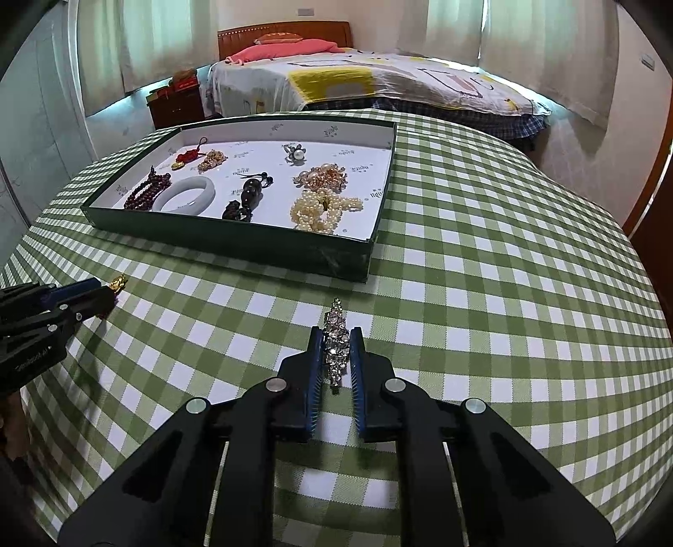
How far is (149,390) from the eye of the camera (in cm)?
10.9

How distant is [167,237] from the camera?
0.574 ft

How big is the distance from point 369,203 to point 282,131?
0.597ft

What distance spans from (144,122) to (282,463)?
9.215ft

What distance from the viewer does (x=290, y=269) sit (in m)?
0.166

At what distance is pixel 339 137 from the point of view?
0.288 m

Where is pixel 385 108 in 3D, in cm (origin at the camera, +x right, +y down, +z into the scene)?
(12.9, -43.1, 58.1)

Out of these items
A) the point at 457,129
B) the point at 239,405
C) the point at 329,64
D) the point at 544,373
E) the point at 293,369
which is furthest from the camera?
the point at 329,64

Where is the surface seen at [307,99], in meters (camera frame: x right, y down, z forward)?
(-0.066, -0.383, 0.484)

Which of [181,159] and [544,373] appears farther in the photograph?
[181,159]

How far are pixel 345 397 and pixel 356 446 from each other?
0.082 ft

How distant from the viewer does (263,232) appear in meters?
0.142

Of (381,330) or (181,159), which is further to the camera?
(181,159)

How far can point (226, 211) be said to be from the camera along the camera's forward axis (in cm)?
19.6

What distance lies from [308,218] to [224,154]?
20.4cm

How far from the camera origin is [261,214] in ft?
0.665

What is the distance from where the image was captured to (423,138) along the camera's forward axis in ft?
0.986

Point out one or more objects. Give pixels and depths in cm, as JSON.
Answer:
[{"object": "round table", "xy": [505, 295], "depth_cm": 15.1}, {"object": "rhinestone hair clip", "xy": [336, 342], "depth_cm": 12.1}]
